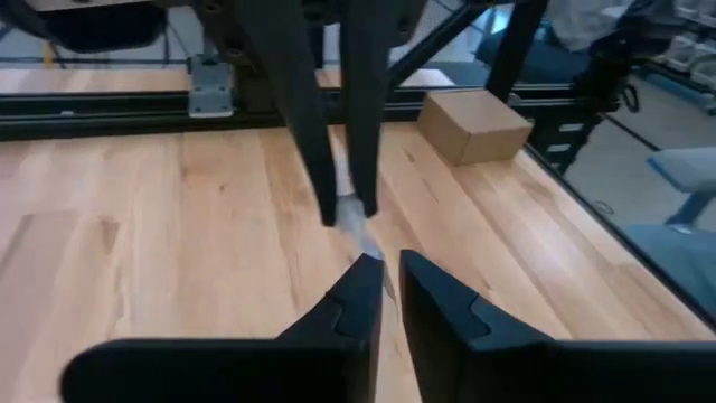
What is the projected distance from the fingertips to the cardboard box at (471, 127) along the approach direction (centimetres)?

About 36.0 centimetres.

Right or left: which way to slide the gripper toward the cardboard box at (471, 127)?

I'm going with right.

